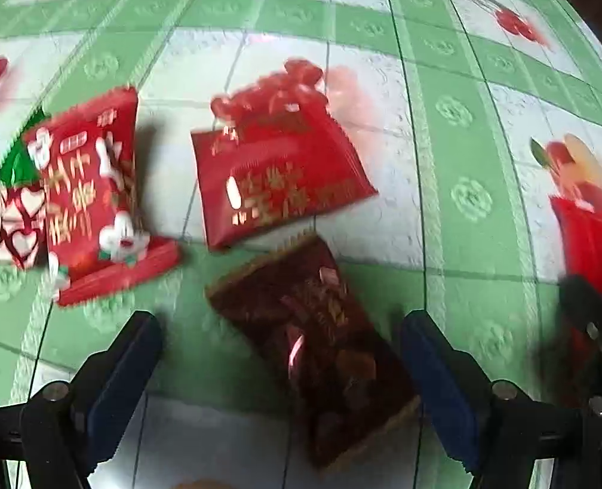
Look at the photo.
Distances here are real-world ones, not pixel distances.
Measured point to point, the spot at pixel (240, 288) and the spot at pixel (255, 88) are 106 mm apart.
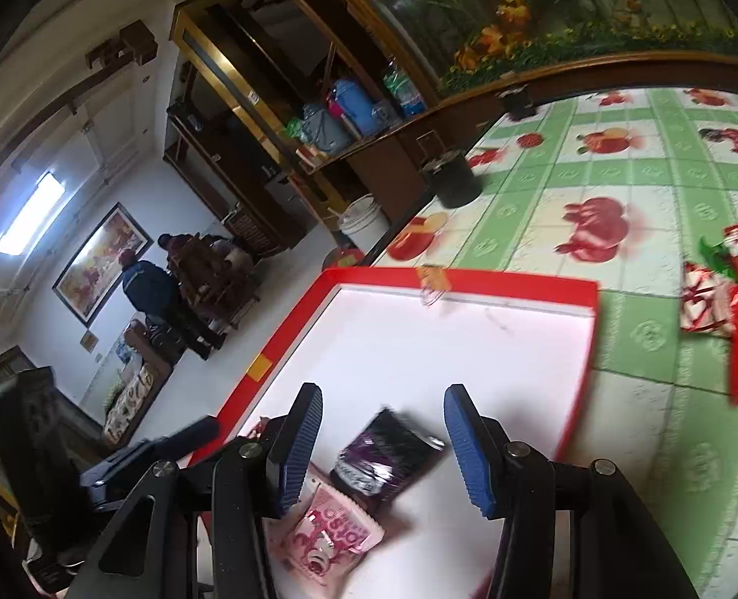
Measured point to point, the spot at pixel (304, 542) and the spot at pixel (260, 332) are 2570 mm apart.
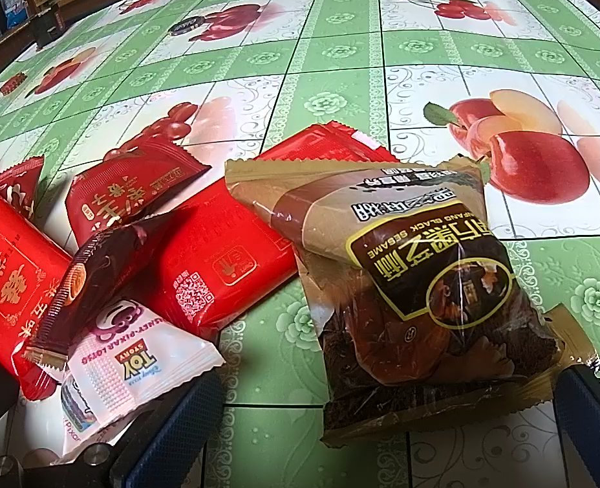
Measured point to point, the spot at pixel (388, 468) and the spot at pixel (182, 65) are 288 mm apart.
